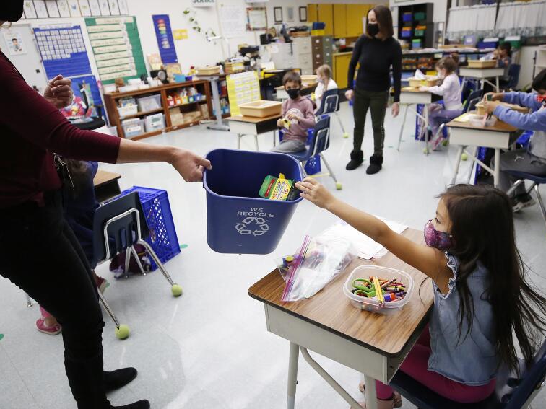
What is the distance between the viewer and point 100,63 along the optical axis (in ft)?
22.3

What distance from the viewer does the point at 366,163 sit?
194 inches

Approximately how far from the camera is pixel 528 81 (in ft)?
25.6

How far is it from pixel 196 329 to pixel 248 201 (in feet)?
4.97

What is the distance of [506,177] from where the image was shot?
10.4 ft

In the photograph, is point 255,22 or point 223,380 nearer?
point 223,380

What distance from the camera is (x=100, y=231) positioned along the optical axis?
2.18 metres

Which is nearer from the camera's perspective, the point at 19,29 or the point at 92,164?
the point at 92,164

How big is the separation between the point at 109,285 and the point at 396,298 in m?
2.30

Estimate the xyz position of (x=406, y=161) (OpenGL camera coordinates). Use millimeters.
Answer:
(1652, 527, -4855)

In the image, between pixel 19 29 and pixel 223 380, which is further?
pixel 19 29

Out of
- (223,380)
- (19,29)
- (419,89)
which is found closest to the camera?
(223,380)

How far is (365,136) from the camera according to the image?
6131 millimetres

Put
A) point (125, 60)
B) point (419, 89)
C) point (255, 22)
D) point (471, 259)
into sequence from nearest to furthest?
point (471, 259), point (419, 89), point (125, 60), point (255, 22)

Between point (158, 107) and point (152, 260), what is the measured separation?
494cm

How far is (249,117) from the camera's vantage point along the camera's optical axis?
4.39m

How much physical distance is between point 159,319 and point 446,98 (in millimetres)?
4191

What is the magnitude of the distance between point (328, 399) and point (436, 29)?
886 centimetres

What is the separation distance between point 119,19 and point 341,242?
22.8ft

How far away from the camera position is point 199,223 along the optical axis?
3713 mm

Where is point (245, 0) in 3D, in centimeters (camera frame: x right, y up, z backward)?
(-56, 430, -854)

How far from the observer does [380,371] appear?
106 cm

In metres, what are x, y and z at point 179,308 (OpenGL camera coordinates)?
(-0.59, -0.67, -2.52)
